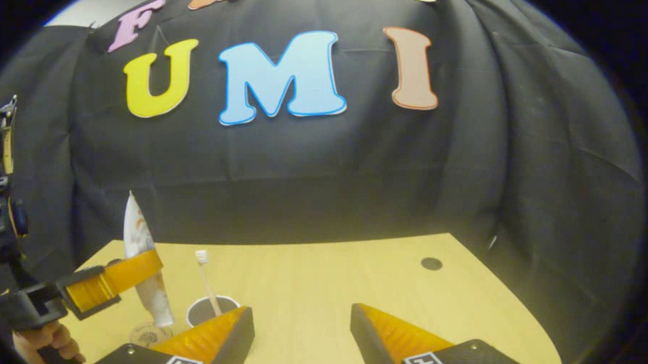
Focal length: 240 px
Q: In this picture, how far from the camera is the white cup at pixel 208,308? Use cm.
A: It's 26.1 cm away.
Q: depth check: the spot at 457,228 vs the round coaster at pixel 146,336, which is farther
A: The spot at 457,228 is more distant.
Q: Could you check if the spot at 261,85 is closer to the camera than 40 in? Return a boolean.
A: true
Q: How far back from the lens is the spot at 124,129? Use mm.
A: Roughly 598 mm from the viewpoint.
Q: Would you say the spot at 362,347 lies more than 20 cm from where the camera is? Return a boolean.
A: false
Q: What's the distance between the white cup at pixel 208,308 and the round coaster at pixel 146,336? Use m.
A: Around 0.143 m, point to point.
